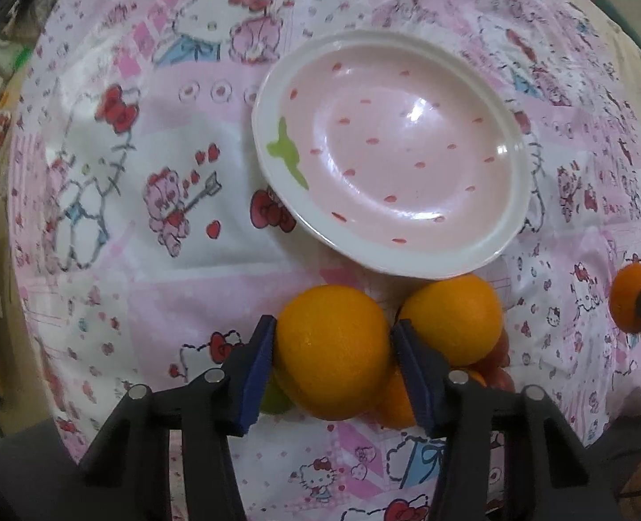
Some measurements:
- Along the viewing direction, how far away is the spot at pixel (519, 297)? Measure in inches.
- 6.6 inches
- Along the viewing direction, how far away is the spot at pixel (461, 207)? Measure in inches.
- 6.7 inches
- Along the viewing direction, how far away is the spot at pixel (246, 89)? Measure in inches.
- 6.1 inches
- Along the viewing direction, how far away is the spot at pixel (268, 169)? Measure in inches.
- 5.4 inches
